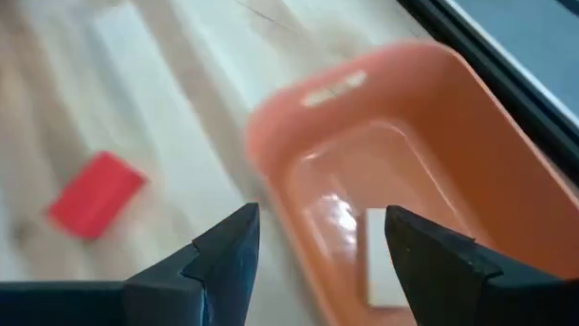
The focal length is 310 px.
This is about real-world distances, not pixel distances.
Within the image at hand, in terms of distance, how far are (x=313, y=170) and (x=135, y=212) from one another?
14.8 cm

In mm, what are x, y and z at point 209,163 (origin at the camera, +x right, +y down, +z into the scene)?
(-67, 0, 259)

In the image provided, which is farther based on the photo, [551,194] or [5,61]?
[5,61]

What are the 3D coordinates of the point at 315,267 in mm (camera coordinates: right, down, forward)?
(19, 76, 223)

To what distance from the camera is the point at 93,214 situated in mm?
220

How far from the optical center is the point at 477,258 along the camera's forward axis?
6.4cm

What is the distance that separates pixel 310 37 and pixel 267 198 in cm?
16.0

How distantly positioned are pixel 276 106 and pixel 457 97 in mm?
125

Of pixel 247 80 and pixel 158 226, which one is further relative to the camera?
pixel 247 80

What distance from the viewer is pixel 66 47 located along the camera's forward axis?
0.31 m

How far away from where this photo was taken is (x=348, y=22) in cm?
29.7

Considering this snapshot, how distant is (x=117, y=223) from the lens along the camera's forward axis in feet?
0.81

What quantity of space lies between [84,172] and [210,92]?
0.12 metres

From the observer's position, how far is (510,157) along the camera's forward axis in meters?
0.18

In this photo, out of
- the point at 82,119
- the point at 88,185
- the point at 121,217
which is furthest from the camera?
the point at 82,119

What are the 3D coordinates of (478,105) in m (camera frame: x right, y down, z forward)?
(0.122, -0.037, 0.195)

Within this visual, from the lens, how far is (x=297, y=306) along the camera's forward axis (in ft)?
0.71

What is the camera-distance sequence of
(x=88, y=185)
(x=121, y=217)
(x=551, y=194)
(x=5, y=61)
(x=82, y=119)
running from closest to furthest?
(x=551, y=194) → (x=88, y=185) → (x=121, y=217) → (x=82, y=119) → (x=5, y=61)

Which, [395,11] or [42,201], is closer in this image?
[42,201]

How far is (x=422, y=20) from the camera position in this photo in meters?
0.29

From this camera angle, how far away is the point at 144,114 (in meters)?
0.28

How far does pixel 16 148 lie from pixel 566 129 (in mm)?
455

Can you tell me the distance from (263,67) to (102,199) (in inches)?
6.74
